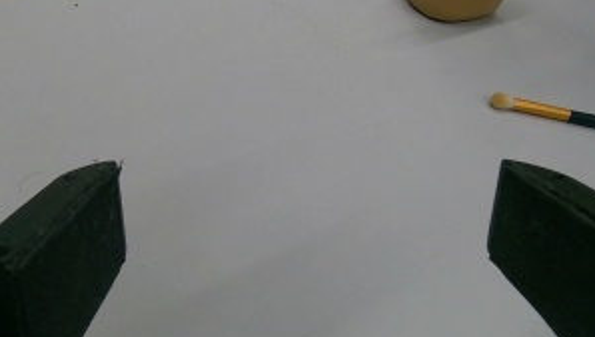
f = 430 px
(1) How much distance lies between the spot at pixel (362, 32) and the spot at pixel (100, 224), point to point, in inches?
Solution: 11.9
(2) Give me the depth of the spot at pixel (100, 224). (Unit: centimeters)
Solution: 8.2
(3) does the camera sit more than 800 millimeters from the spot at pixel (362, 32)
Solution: Nope
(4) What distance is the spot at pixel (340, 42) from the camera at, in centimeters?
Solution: 33.1
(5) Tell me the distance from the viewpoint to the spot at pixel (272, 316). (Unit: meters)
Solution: 0.185
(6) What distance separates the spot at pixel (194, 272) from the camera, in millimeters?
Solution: 193
